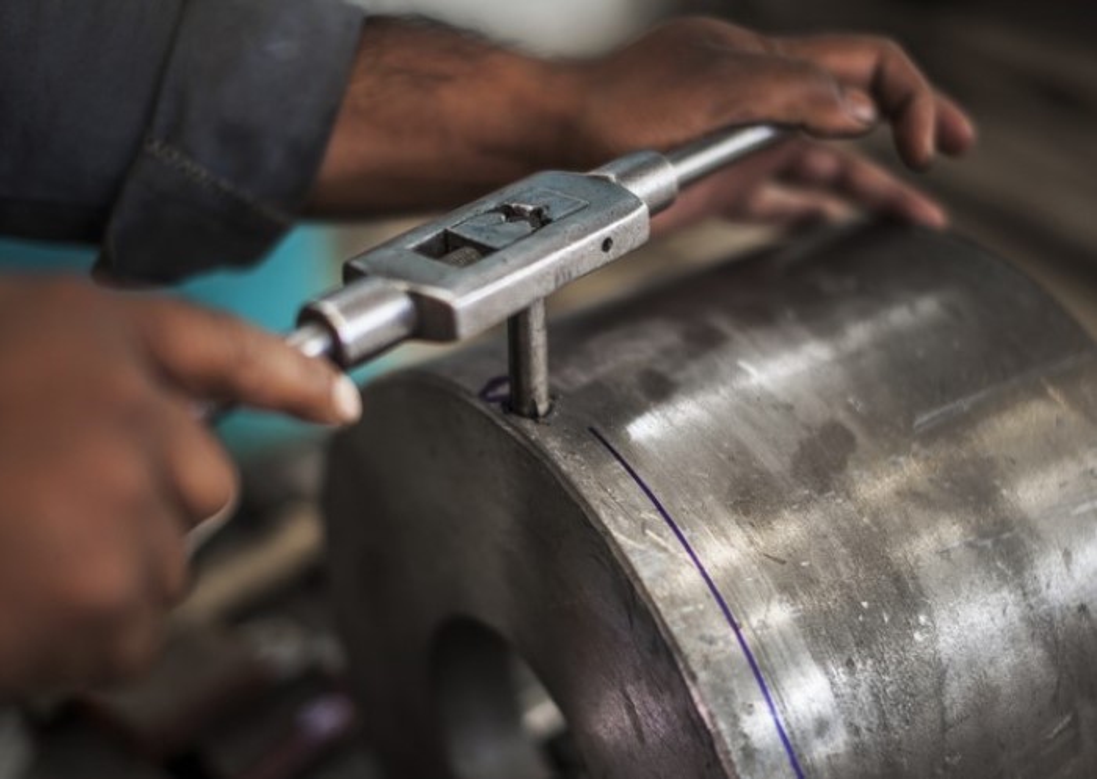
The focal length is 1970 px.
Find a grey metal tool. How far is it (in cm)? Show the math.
Position in the image: (506, 257)
Edge pixels: (309, 351), (784, 130)
Apparent size = √((784 - 309)² + (351 - 130)²) = 524 px
Real size ≈ 17.0 cm
Distance from the camera = focal length · real size / apparent size = 1970 · 17.0 / 524 = 63.9 cm
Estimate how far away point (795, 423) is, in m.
0.699
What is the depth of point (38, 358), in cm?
54.7
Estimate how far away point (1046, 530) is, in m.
0.698
